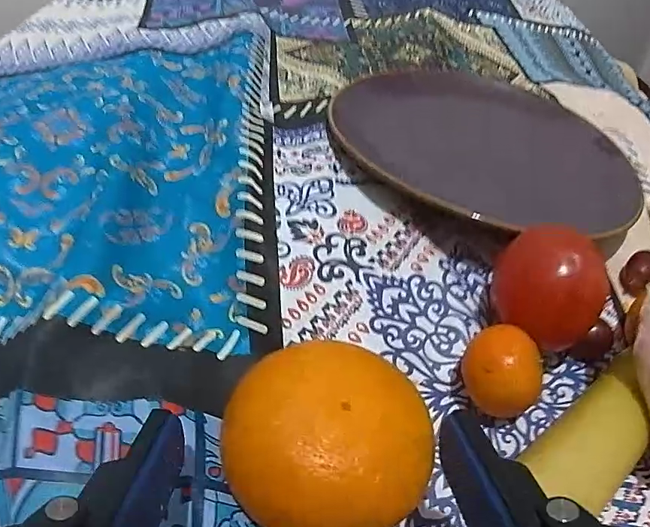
Prompt: Kindly provide the distance between pixel (638,70) and pixel (505,512). Report lengths in inches. Just the number.
Response: 97.6

Prompt: What is the distance between the camera and pixel (381,15), in inches? Just the number.
Response: 16.3

Prompt: how far away is pixel (505,512) from the camera in this shot
Report lengths in inches. Just the number.
Response: 2.8

